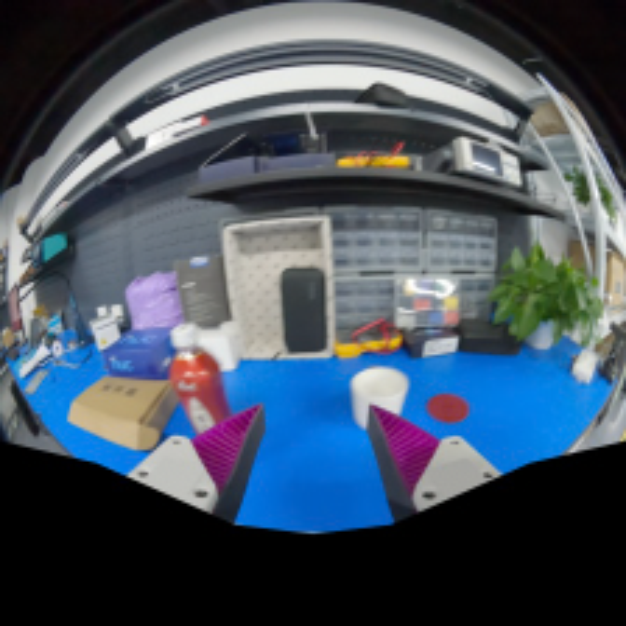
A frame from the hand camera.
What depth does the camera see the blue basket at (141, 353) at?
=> I'd estimate 468 mm.
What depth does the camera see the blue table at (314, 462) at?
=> I'd estimate 313 mm.
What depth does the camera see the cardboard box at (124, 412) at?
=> I'd estimate 310 mm.
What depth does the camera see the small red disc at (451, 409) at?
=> I'd estimate 380 mm.
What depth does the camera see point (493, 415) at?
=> I'd estimate 334 mm.
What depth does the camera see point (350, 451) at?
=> I'd estimate 329 mm.
